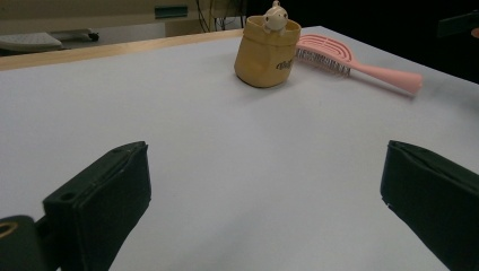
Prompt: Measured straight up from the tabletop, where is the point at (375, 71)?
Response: Approximately 0.9 in.

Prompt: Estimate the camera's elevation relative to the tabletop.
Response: Approximately 6.2 in.

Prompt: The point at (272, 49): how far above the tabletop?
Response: Approximately 2.2 in.

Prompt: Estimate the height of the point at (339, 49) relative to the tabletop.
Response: Approximately 1.3 in.

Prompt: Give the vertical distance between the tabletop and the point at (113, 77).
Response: Approximately 0.0 in.

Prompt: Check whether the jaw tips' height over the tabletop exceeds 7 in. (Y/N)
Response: N.

